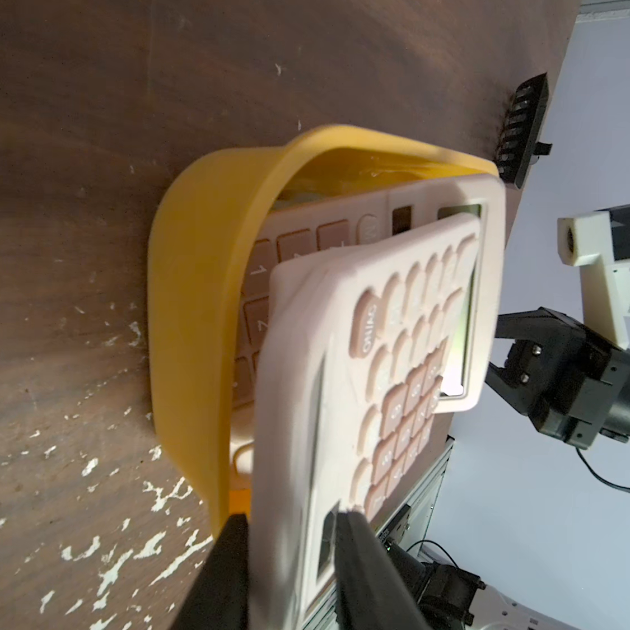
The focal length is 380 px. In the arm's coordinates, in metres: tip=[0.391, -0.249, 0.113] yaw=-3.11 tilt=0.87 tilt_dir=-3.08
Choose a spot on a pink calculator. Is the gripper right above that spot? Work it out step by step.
Pink calculator: at (386, 365)
Going straight down, the gripper lands at: (104, 381)
Gap right in the image ≈ 0.032 m
Gap up in the image ≈ 0.034 m
Image right, in the arm's axes = (cos(yaw), sin(yaw)) = (cos(-3.11), sin(-3.11)) = (-1.000, -0.032)
Image up, in the arm's axes = (-sin(yaw), cos(yaw)) = (0.032, -1.000)
Move = gap right × image right + gap up × image up = 0.032 × (-1.000, -0.032) + 0.034 × (0.032, -1.000) = (-0.031, -0.035) m
New position = tip + move = (0.391, -0.249) + (-0.031, -0.035) = (0.360, -0.284) m
Length of the move = √((-0.031)² + (-0.035)²) = 0.047 m
Lined up (within 0.02 m)? 0.047 ≥ 0.02, so no
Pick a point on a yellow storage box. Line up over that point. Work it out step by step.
Yellow storage box: at (195, 277)
Going straight down, the gripper lands at: (104, 381)
Gap right in the image ≈ 0.015 m
Gap up in the image ≈ 0.050 m
Image right, in the arm's axes = (cos(yaw), sin(yaw)) = (cos(-3.11), sin(-3.11)) = (-1.000, -0.032)
Image up, in the arm's axes = (-sin(yaw), cos(yaw)) = (0.032, -1.000)
Move = gap right × image right + gap up × image up = 0.015 × (-1.000, -0.032) + 0.050 × (0.032, -1.000) = (-0.013, -0.050) m
New position = tip + move = (0.391, -0.249) + (-0.013, -0.050) = (0.378, -0.299) m
Length of the move = √((-0.013)² + (-0.050)²) = 0.052 m
Already lined up (within 0.02 m)? 0.052 ≥ 0.02, so no
